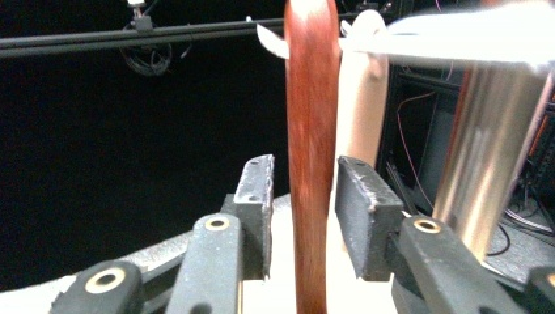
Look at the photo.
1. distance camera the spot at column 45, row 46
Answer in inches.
About 28 in from the camera.
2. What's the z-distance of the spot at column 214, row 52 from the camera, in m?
About 0.95 m from the camera.
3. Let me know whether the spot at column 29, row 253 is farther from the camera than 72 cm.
yes
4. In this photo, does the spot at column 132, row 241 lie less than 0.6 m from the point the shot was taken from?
no
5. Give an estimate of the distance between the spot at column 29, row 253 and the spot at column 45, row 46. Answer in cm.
I get 65 cm.
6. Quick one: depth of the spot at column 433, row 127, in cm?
130 cm from the camera.
